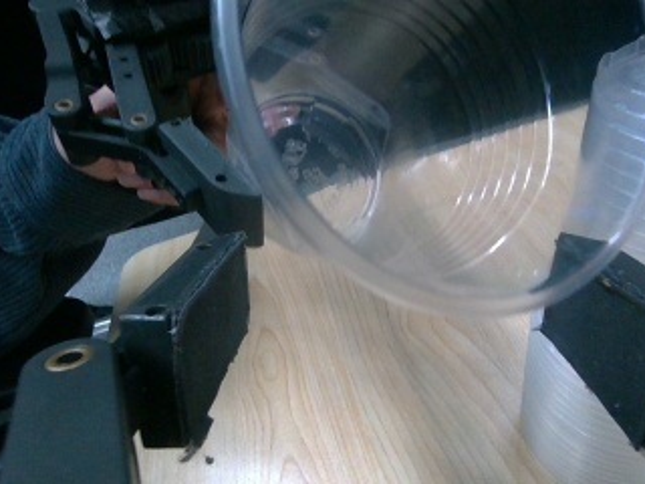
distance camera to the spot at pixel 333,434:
9.6 inches.
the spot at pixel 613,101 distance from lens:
4.1 inches.
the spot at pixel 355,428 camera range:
9.6 inches.
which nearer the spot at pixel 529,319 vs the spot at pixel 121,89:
The spot at pixel 121,89.
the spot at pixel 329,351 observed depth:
11.3 inches.
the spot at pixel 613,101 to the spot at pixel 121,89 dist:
5.7 inches.
